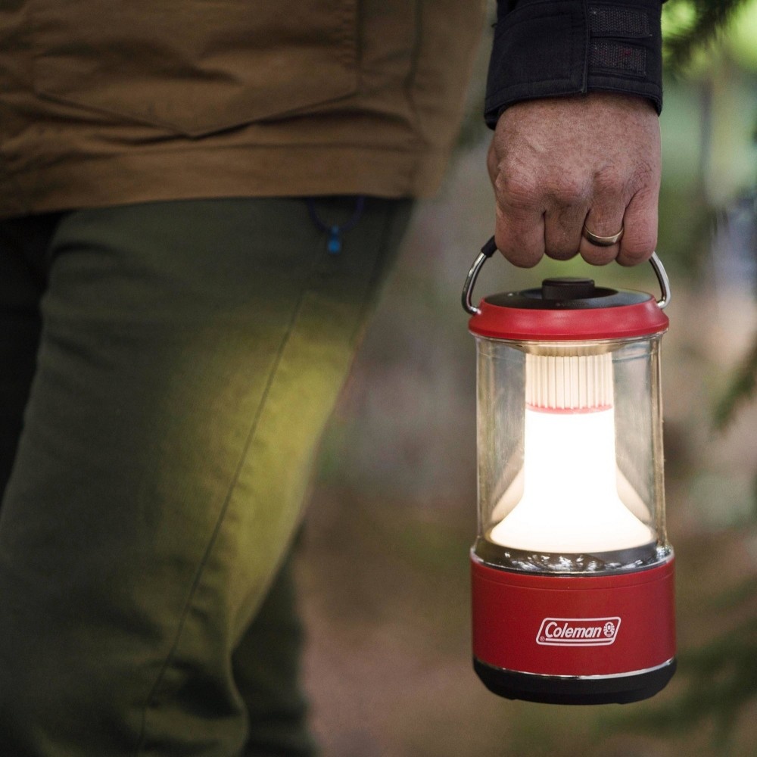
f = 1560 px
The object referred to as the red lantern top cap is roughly 3.7 inches long.
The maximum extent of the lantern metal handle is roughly 4.0 inches.
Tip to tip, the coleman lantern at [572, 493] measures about 8.2 inches.
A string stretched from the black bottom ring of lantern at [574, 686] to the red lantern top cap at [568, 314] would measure 7.1 inches.
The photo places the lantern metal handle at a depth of 30.5 inches.
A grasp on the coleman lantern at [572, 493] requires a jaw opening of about 3.6 inches.
